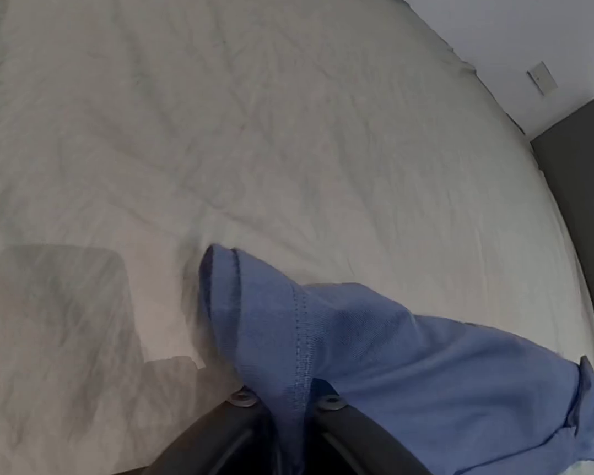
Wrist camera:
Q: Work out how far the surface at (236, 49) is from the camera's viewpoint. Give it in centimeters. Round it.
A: Close to 19 cm.
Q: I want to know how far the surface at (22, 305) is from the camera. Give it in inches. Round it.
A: Close to 3 in.
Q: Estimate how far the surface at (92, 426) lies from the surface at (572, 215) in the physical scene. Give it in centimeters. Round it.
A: Estimated: 147 cm.
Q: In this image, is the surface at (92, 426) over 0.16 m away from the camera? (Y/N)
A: N
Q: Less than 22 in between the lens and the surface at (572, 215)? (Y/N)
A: N
